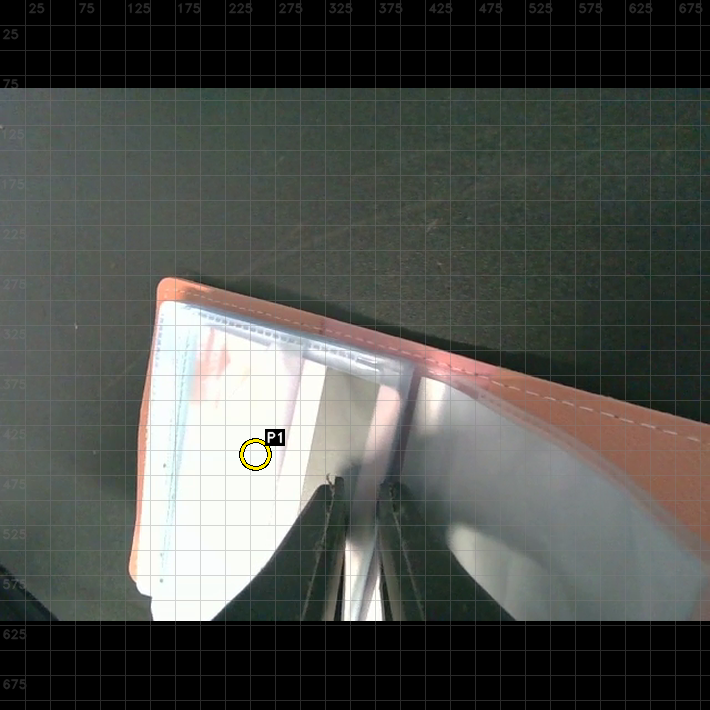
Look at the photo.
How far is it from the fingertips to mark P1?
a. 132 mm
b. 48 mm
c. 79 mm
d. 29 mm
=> d
